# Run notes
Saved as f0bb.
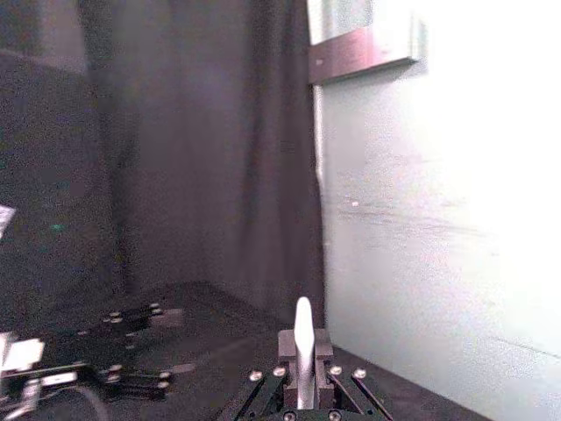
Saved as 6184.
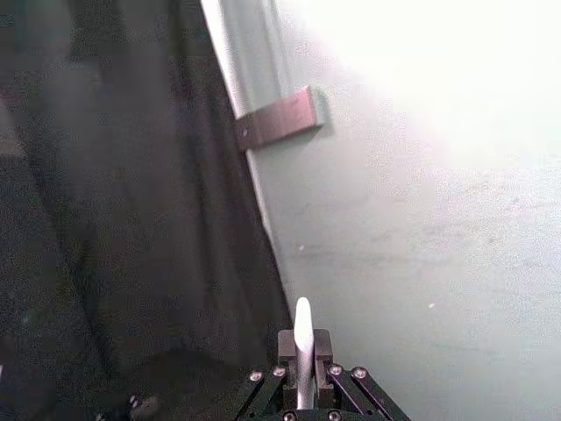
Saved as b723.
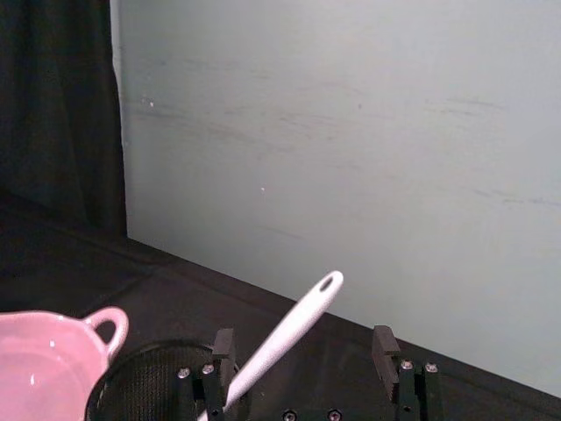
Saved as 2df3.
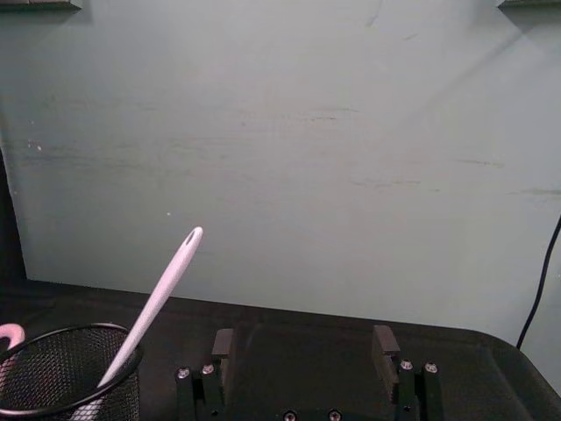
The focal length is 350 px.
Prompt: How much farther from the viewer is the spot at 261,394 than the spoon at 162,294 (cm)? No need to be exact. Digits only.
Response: 12

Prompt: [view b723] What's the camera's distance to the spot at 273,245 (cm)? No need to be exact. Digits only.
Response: 84

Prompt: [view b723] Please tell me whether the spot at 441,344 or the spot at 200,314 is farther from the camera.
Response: spot at 441,344

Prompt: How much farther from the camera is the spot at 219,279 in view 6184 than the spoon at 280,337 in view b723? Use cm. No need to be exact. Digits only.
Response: 71

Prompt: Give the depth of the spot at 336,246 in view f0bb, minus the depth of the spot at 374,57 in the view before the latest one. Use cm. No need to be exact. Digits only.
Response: 28

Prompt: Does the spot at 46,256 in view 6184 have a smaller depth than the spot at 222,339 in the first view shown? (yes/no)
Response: No.

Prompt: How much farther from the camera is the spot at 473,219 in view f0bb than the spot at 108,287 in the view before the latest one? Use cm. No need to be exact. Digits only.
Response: 17

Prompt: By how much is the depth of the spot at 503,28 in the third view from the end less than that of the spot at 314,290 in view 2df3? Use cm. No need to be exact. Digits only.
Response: 30

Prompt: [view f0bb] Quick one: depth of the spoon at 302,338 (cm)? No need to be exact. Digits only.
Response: 14

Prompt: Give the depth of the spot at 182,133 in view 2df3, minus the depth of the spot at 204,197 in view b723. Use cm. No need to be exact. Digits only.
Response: -12

